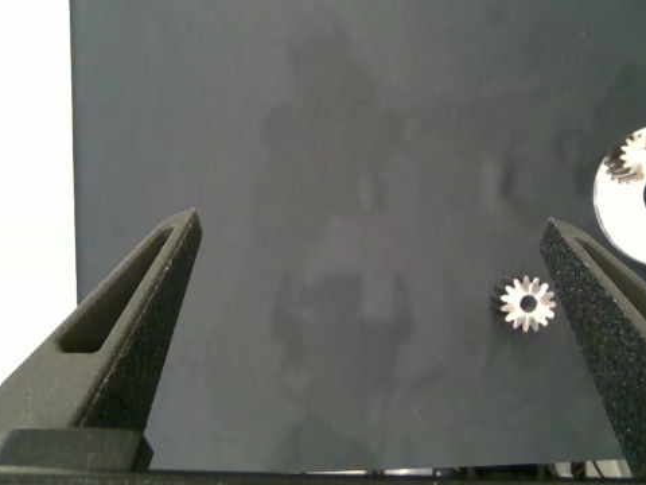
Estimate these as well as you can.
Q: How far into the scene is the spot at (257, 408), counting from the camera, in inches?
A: Around 17 inches
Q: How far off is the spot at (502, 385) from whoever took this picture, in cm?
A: Around 42 centimetres
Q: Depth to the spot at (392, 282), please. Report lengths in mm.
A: Around 431 millimetres
